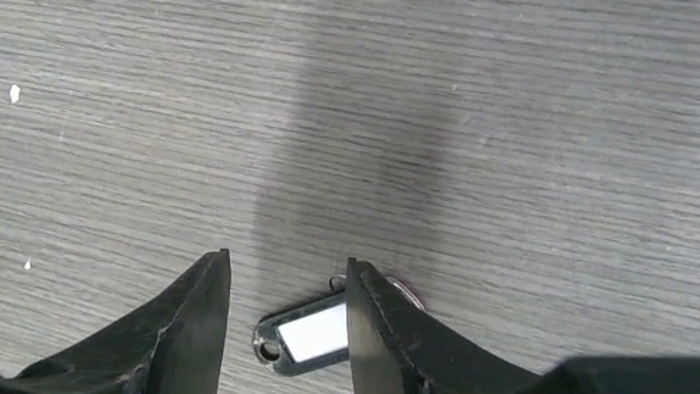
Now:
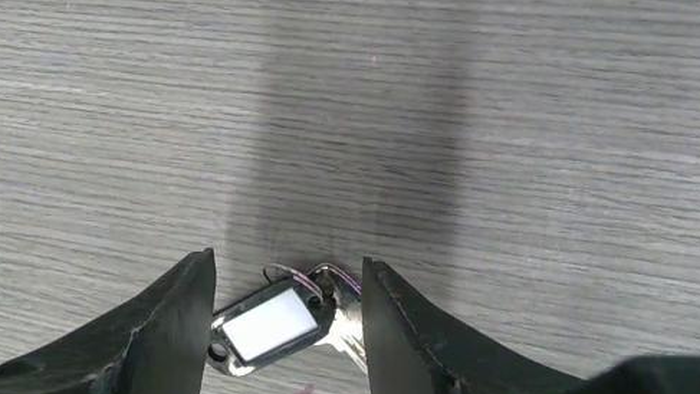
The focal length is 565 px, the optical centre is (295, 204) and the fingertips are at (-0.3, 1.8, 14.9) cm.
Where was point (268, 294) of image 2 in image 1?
[330, 303]
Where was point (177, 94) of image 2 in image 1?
[257, 105]
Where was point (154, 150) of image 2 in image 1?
[228, 156]
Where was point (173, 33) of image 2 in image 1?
[257, 46]
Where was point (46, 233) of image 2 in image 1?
[112, 228]
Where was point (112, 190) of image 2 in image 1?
[182, 192]
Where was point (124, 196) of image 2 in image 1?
[193, 198]
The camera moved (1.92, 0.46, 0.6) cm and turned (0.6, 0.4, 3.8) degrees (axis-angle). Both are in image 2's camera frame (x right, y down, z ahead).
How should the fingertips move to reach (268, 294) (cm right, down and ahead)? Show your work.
In image 1: (330, 303)
Lens distortion: small
Corrected for the turn = (330, 303) rotated by (-0.6, -0.4, -3.8) degrees = (333, 307)
Parallax in x = 333 − 268 = 65 px
Pixels from centre = 333 − 295 = 38 px
Depth = (focal length × move right − pixels from centre × move ahead) ÷ parallax = (565 × 1.92 − 38 × 0.6) ÷ 65 = (1084.8 − 22.8) ÷ 65 = 1062 ÷ 65 = 16.3 cm
Right of the camera = (x − centre x) × depth ÷ focal length = (268 − 295) × 16.3 ÷ 565 = -0.8 cm
Down from the camera = (y − centre y) × depth ÷ focal length = (294 − 204) × 16.3 ÷ 565 = 2.6 cm
From the fingertips = (right, down, depth) − fingertips = (-0.8, 2.6, 16.3) − (-0.3, 1.8, 14.9) = (-0.5, 0.8, 1.4) cm
Is that point where the fingertips would close? maybe
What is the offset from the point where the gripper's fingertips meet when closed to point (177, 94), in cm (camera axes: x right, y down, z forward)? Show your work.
In image 1: (257, 105)
Lens distortion: small
Corrected for the turn = (257, 105) rotated by (-0.6, -0.4, -3.8) degrees = (247, 114)
Parallax in x = 247 − 177 = 70 px
Pixels from centre = 247 − 295 = -48 px
Depth = (focal length × move right − pixels from centre × move ahead) ÷ parallax = (565 × 1.92 − (-48) × 0.6) ÷ 70 = (1084.8 − (-28.8)) ÷ 70 = 1113.6 ÷ 70 = 15.9 cm
Right of the camera = (x − centre x) × depth ÷ focal length = (177 − 295) × 15.9 ÷ 565 = -3.3 cm
Down from the camera = (y − centre y) × depth ÷ focal length = (94 − 204) × 15.9 ÷ 565 = -3.1 cm
From the fingertips = (right, down, depth) − fingertips = (-3.3, -3.1, 15.9) − (-0.3, 1.8, 14.9) = (-3.0, -4.9, 1.0) cm
Is that point where the fingertips would close? no
